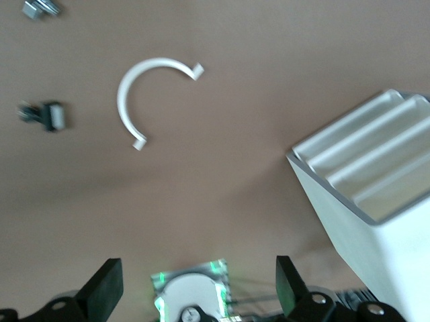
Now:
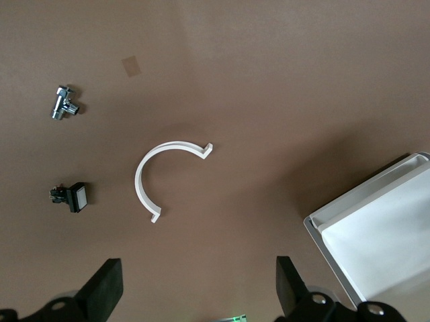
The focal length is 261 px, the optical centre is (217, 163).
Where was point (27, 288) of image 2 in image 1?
out of view
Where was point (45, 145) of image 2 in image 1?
[15, 49]
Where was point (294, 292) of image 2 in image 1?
on the gripper
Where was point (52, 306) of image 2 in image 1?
on the gripper
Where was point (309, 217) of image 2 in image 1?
[292, 150]
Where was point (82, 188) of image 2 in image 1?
[59, 105]
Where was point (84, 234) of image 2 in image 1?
[58, 162]
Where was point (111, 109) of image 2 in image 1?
[95, 12]
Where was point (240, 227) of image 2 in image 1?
[225, 159]
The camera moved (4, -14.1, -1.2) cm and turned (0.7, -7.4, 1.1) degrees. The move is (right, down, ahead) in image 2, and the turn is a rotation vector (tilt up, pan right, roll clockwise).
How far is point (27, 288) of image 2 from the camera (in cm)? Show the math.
Same point in image 1: out of view, so can't triangulate
Depth: about 59.0 cm
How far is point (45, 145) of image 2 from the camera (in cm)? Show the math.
Same point in image 1: (15, 49)
Lens distortion: small
Without the rotation = (15, 49) rotated by (-0.7, 7.4, -1.1) degrees = (63, 65)
Disparity in y = 65 - 145 = -80 px
Pixels from centre = 65 - 163 = -98 px
Depth = (focal length * move down - pixels from centre * move ahead) / disparity = (261 * (-14.1) - (-98) * (-1.2)) / (-80) = (-3680.1 - 117.6) / (-80) = -3797.7 / (-80) = 47.5 cm
